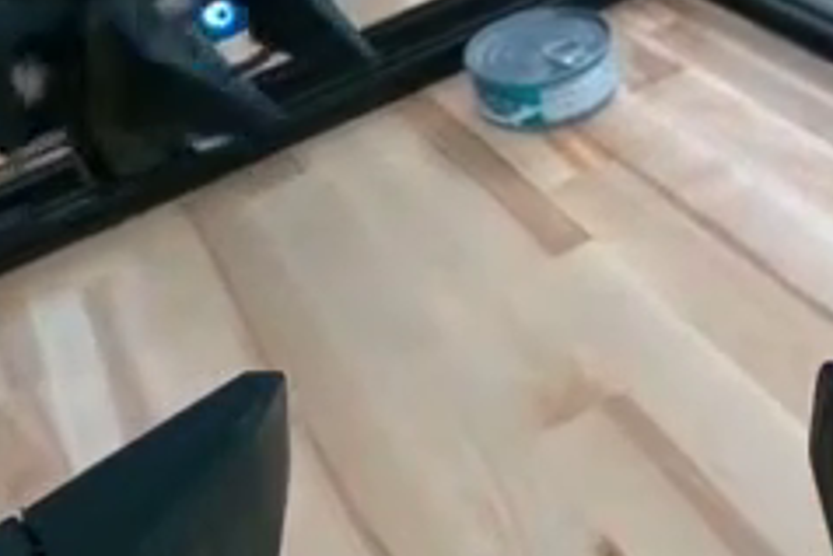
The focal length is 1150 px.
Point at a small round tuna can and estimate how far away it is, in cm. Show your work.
Pixel: (537, 57)
Opposite edges: (478, 90), (614, 44)
Size in pixels = sqrt((614 - 478)**2 + (90 - 44)**2) = 144 px
Real size ~ 8.0 cm
Distance from the camera = focal length * real size / size in pixels = 1150 * 8.0 / 144 = 63.9 cm
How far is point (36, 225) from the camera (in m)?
0.651
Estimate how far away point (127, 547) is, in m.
0.070
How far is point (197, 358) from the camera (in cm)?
55.0
